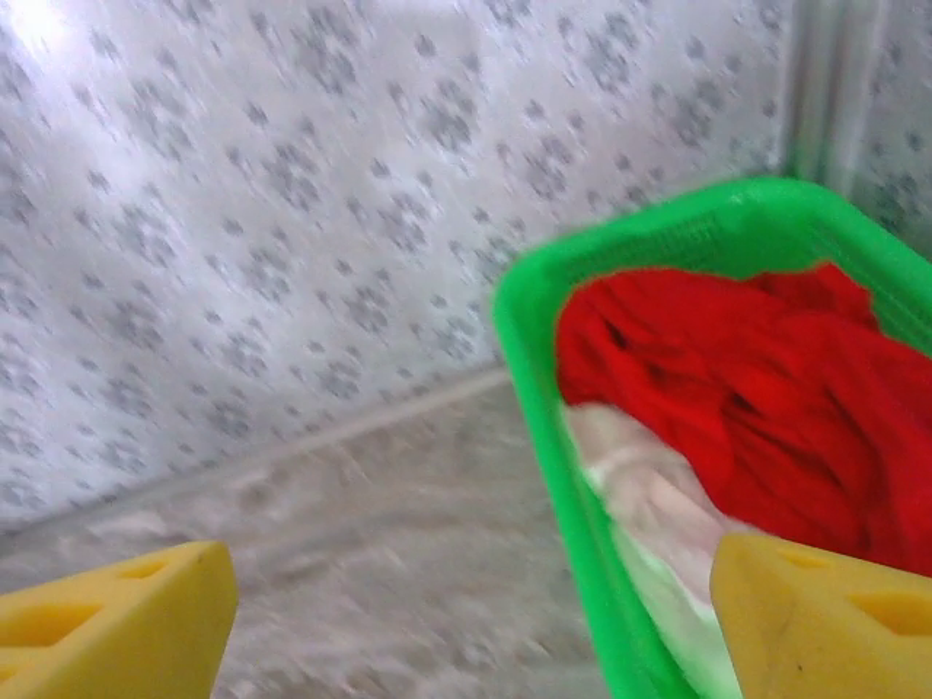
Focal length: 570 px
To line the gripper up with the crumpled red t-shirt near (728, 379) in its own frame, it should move 15.6 cm to the right and 8.9 cm down.
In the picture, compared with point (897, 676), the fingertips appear higher.
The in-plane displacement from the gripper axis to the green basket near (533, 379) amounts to 4.4 cm to the right and 10.7 cm down.
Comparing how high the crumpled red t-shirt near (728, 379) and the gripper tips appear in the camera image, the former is higher.
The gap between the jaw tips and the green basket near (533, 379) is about 28.9 cm.
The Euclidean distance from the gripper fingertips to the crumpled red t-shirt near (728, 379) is 29.1 cm.
